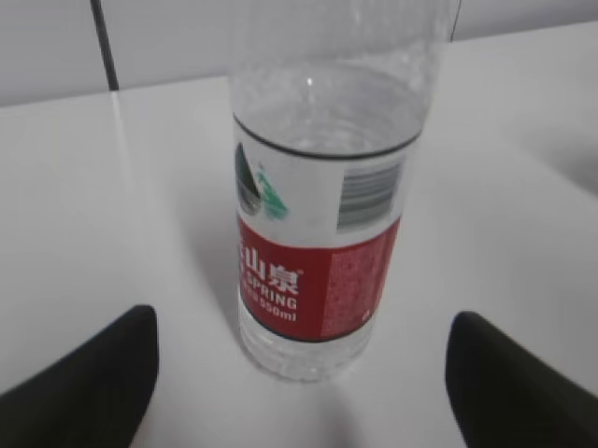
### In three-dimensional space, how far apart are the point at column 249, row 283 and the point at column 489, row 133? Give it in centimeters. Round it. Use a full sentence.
The vector from the point at column 249, row 283 to the point at column 489, row 133 has a length of 29cm.

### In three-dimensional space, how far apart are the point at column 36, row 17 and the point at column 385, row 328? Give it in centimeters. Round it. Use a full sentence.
The vector from the point at column 36, row 17 to the point at column 385, row 328 has a length of 36cm.

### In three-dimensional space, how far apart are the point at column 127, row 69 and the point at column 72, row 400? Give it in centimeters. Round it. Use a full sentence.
The vector from the point at column 127, row 69 to the point at column 72, row 400 has a length of 40cm.

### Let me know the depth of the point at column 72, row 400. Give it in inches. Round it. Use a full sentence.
Measured from the camera, the point at column 72, row 400 is 3in away.

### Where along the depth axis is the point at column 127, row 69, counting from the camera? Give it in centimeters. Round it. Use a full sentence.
The point at column 127, row 69 sits 43cm from the camera.

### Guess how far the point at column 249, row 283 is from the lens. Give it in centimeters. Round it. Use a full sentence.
The z-distance from the camera to the point at column 249, row 283 is 17cm.

